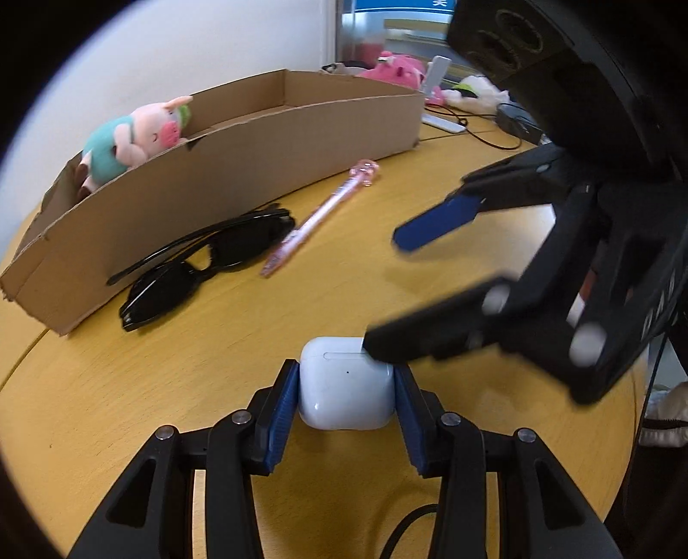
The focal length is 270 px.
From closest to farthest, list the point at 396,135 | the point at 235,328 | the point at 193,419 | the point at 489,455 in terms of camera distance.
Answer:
the point at 489,455
the point at 193,419
the point at 235,328
the point at 396,135

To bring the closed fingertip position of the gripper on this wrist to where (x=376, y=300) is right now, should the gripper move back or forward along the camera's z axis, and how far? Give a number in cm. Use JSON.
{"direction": "forward", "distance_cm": 2.4}

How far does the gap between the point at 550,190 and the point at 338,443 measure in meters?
0.157

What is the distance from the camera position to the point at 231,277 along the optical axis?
16.2 centimetres

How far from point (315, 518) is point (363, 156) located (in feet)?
0.952

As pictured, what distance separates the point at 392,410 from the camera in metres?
0.102

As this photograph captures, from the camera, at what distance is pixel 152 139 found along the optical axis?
0.805 ft

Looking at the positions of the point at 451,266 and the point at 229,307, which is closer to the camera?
the point at 229,307

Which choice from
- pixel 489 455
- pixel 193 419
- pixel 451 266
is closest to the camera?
pixel 489 455

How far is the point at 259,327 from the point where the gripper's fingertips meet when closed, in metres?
0.052

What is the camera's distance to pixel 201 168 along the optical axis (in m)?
0.137

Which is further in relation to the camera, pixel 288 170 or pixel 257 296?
pixel 288 170

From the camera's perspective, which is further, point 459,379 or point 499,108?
point 499,108

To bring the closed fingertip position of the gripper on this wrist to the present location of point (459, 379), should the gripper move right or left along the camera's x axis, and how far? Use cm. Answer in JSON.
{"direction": "right", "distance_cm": 6.0}

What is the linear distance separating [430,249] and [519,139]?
1.665 ft

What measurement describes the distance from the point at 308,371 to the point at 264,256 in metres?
0.099

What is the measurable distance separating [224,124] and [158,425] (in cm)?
47.9

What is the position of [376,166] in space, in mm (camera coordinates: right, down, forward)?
(30, -125, 228)

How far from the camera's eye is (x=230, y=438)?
64 millimetres

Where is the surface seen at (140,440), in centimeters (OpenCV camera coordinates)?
(-11.2, 7.9, 9.6)

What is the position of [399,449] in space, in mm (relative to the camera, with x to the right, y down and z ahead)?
(25, 70, 105)

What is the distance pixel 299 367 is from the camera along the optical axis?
0.368ft

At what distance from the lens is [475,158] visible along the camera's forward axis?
30.1 cm

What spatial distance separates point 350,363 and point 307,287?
67 millimetres

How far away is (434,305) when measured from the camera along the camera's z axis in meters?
0.075

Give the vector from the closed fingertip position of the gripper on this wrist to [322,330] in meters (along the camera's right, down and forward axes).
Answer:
(-0.012, -0.017, 0.011)

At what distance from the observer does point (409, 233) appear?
15.6 cm
